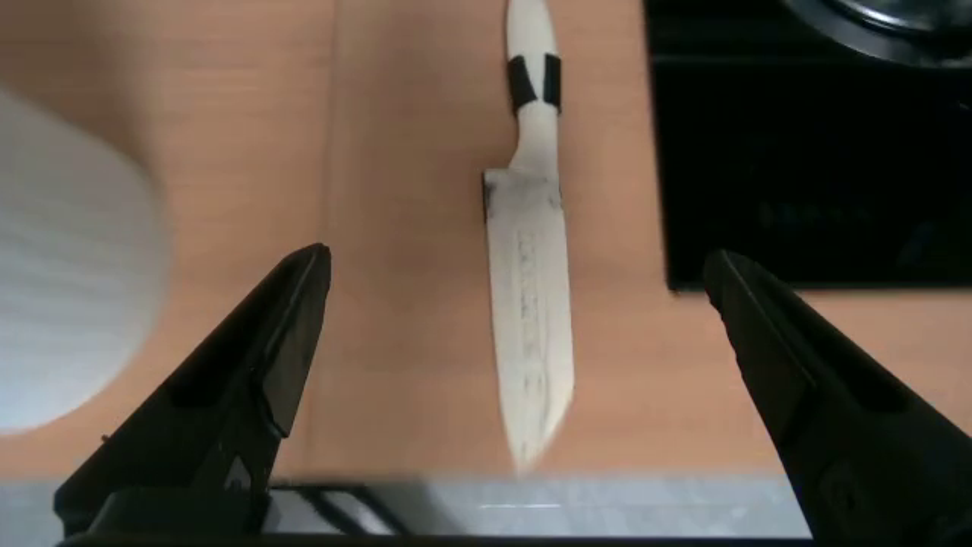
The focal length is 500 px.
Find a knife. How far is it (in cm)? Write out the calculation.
Position in the image: (530, 274)
Edges: (488, 238), (565, 234)
Apparent span = √((565 − 488)² + (238 − 234)²) = 77 px
Physical span ≈ 4.3 cm
Depth = focal length × physical span ÷ apparent span = 500 × 4.3 ÷ 77 = 27.9 cm
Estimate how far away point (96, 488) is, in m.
0.063
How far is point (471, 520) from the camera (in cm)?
25.0
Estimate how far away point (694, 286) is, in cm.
27.8
